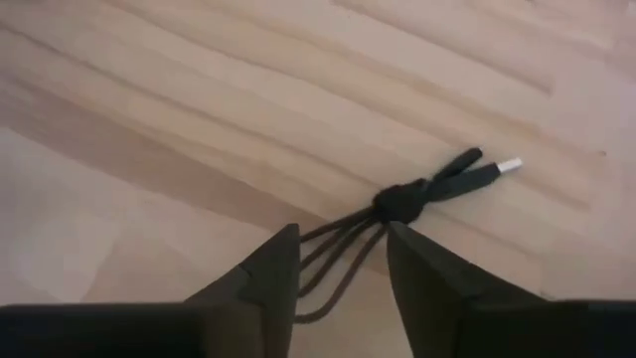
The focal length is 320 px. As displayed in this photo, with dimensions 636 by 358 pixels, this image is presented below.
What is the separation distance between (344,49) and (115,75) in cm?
13.5

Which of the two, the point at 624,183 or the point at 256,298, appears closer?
the point at 256,298

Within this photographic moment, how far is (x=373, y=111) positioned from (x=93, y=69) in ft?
0.546

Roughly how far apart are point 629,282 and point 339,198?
0.492 feet

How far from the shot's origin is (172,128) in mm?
181

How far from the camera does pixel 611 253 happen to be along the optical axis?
16.2 centimetres

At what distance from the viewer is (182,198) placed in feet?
0.569

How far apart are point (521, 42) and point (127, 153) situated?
23.4cm

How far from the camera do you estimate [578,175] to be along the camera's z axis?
0.170 m

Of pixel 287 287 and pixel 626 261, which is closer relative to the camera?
pixel 287 287

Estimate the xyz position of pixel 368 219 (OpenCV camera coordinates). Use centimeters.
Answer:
(2.8, 2.0, 16.7)

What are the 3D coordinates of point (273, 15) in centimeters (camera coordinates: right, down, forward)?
(-2.5, -10.0, 19.3)

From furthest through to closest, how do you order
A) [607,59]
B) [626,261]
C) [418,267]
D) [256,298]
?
[607,59]
[626,261]
[418,267]
[256,298]

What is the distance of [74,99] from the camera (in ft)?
0.610

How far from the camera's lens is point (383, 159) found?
17.5 cm

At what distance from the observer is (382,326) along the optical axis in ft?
0.520

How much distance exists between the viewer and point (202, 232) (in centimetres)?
17.0
